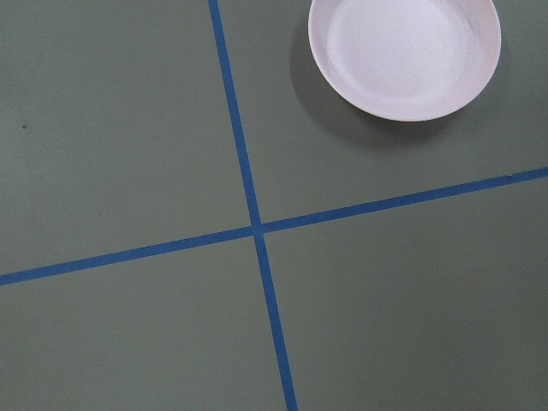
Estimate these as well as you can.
Guess how far the spot at pixel (230, 193) is from the lens. Report lengths in mm. 409 mm
How far does the spot at pixel (361, 352) lie from the point of view of this shot? Report lengths in mm. 389 mm
Where along the depth axis is the spot at pixel (407, 367), counting from the camera? Report lengths in mm. 387 mm
What's the range from the camera to the spot at pixel (185, 194)? Report lengths in mm. 408 mm
What's the 3D distance the spot at pixel (455, 355) to the spot at pixel (230, 193)? Report lengths in mm. 274 mm
Quick check: how far is the spot at pixel (407, 367) from the spot at pixel (185, 194)? Report lengths in mm. 279 mm
Depth estimate for the spot at pixel (455, 355), please. Report lengths in mm. 389 mm
How far is the spot at pixel (436, 63) from where the picture was taken? Report lengths in mm. 426 mm
